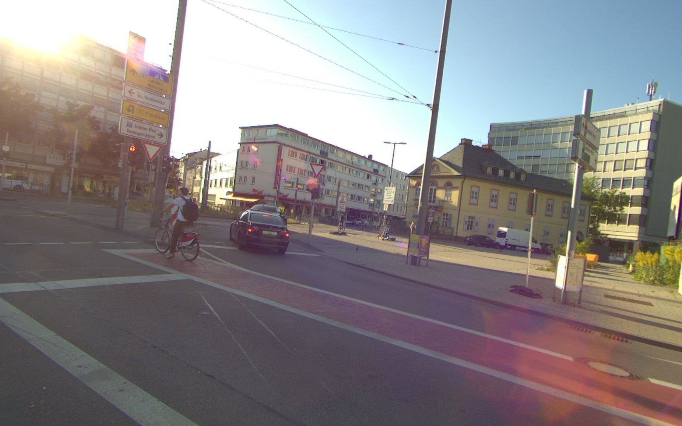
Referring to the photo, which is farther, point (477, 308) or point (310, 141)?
point (310, 141)

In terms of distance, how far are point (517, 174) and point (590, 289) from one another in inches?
1839

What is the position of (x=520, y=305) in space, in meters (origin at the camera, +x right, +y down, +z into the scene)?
(4.52, 2.24, 9.11)

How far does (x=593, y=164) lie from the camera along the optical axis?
9846mm

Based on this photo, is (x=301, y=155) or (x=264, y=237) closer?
(x=264, y=237)

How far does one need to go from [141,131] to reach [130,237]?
4423 millimetres

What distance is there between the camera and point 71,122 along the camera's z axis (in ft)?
137

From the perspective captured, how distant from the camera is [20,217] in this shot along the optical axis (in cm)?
1336

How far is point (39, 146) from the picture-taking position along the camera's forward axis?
48.5 metres

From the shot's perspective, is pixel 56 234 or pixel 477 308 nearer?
pixel 477 308

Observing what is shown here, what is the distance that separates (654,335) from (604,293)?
6041 millimetres

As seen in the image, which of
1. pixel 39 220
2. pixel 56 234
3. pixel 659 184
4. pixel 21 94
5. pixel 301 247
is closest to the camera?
pixel 56 234

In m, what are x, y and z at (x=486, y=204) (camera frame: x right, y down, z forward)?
(20.91, -1.10, 52.26)

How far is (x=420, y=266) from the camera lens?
15.1m

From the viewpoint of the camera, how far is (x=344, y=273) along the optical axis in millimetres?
10804

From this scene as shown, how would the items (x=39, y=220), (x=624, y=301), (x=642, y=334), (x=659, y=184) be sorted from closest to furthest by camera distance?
(x=642, y=334), (x=624, y=301), (x=39, y=220), (x=659, y=184)

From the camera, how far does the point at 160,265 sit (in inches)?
319

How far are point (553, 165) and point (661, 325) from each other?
8029cm

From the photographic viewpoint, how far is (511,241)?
43226 millimetres

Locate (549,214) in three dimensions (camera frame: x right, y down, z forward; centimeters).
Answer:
(3218, 19, 5606)

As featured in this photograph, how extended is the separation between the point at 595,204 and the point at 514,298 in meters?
62.3

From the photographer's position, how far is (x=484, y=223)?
171 ft

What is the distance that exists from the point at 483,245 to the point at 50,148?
5427cm
